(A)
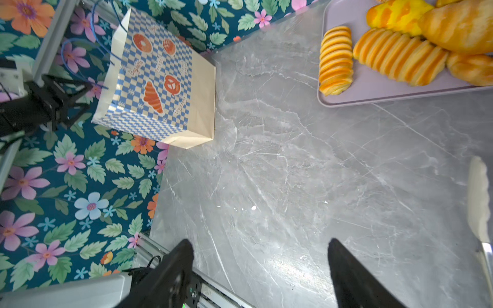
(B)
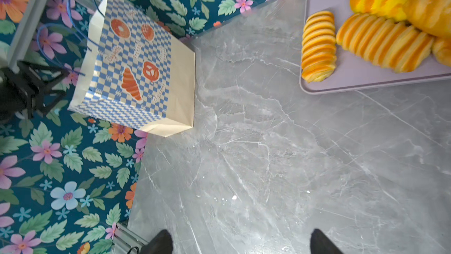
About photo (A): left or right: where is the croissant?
Right
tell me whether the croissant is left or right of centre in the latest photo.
Right
